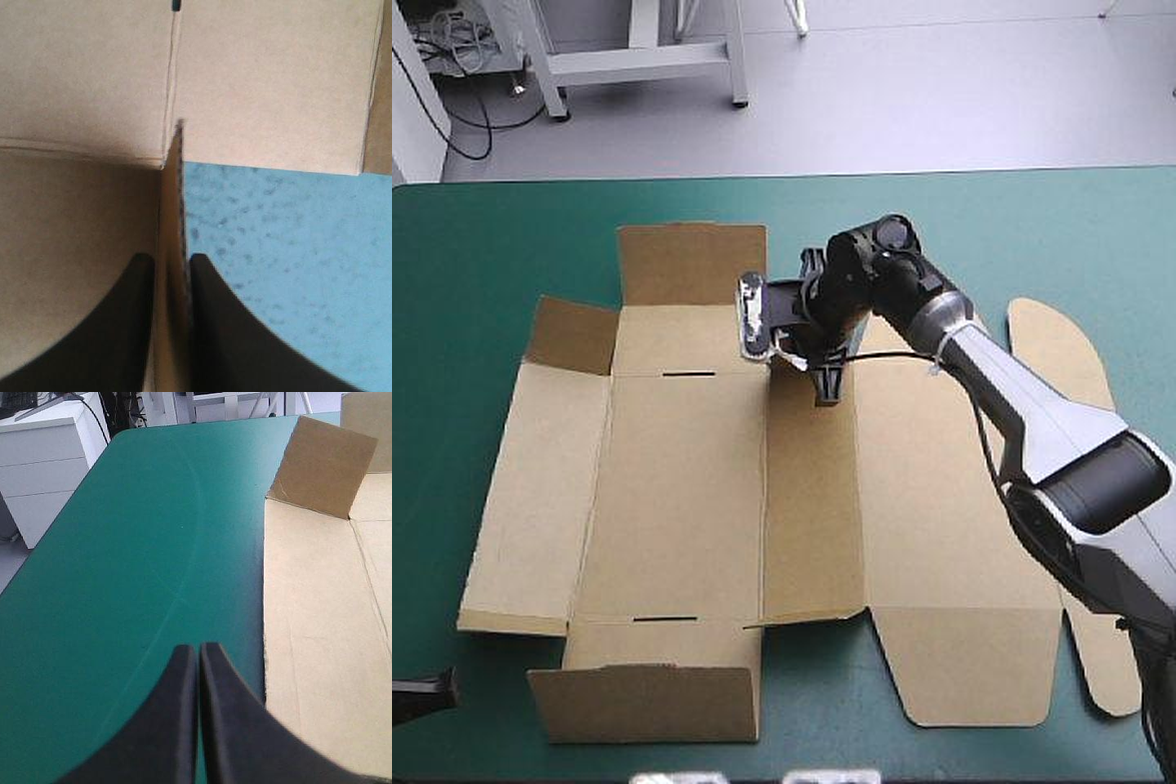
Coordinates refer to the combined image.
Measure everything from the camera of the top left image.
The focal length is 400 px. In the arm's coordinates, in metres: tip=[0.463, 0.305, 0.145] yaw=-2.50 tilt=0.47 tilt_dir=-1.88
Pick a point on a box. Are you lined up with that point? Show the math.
Box: pixel (28, 73)
Where the gripper would land: (119, 239)
Error right in the picture ≈ -0.036 m
Error up in the picture ≈ 0.067 m
Picture right, in the arm's axes = (cos(yaw), sin(yaw)) = (cos(-2.50), sin(-2.50)) = (-0.801, -0.598)
Picture up, in the arm's axes = (-sin(yaw), cos(yaw)) = (0.598, -0.801)
Move = error right × picture right + error up × picture up = -0.036 × (-0.801, -0.598) + 0.067 × (0.598, -0.801) = (0.069, -0.032) m
Target = tip + move = (0.463, 0.305) + (0.069, -0.032) = (0.532, 0.273) m
Distance to move = √(0.069² + (-0.032)²) = 0.076 m
Lined up (within 0.02 m)? 0.076 ≥ 0.02, so no
